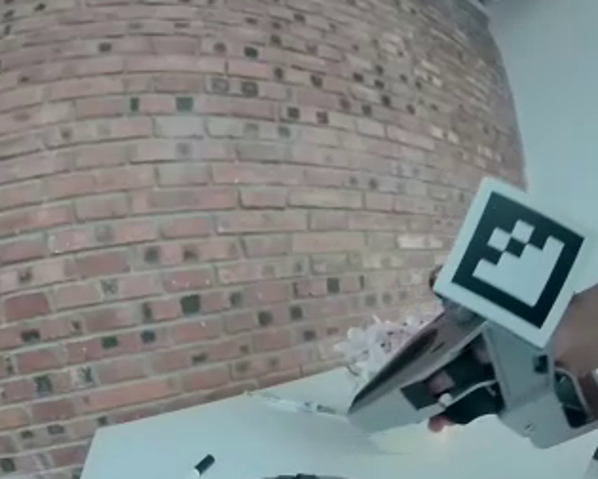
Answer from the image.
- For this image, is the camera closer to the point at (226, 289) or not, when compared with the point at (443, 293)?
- No.
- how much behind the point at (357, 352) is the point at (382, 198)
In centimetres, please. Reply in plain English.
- About 56.6 centimetres further away.
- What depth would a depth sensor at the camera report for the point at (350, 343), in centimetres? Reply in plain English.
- About 38.9 centimetres.
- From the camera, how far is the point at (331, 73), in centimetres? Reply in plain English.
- Roughly 92.0 centimetres from the viewpoint.
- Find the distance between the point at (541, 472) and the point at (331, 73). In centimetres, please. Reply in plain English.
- Close to 110.4 centimetres.
